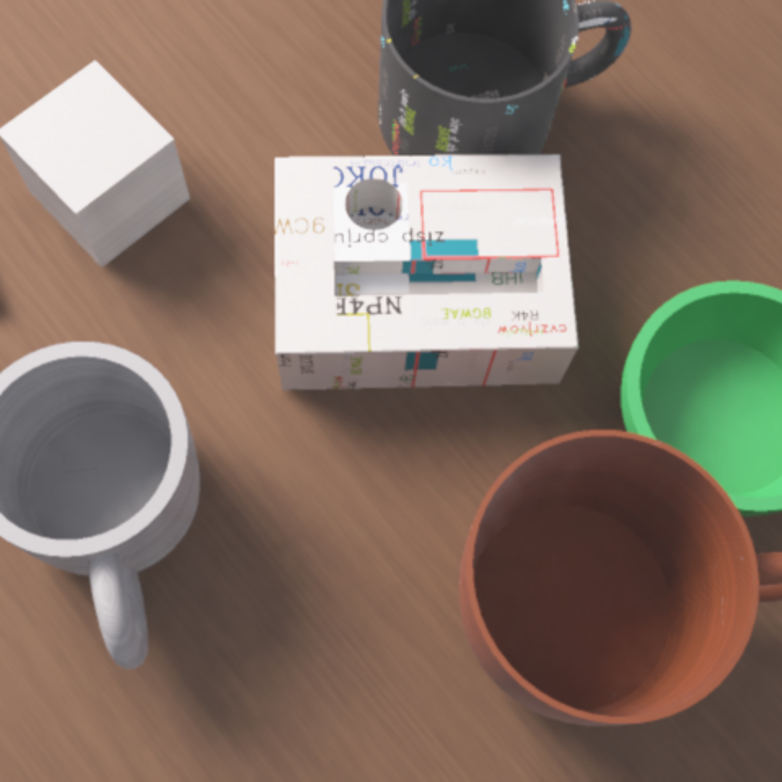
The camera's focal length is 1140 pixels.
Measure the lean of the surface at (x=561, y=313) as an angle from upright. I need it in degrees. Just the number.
90
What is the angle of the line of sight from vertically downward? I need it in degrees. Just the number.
19
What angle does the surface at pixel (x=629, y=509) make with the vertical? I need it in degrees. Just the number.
8
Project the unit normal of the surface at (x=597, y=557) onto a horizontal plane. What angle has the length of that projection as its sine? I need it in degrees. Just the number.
0
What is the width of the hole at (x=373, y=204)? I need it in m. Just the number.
0.022
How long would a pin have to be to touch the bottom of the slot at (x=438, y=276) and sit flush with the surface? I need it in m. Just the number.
0.012
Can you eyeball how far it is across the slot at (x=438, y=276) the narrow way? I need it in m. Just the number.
0.014
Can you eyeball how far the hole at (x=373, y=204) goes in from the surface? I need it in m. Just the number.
0.022
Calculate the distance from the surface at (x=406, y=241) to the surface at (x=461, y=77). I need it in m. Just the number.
0.099
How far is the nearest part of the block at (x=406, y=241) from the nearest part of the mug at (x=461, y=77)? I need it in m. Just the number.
0.006
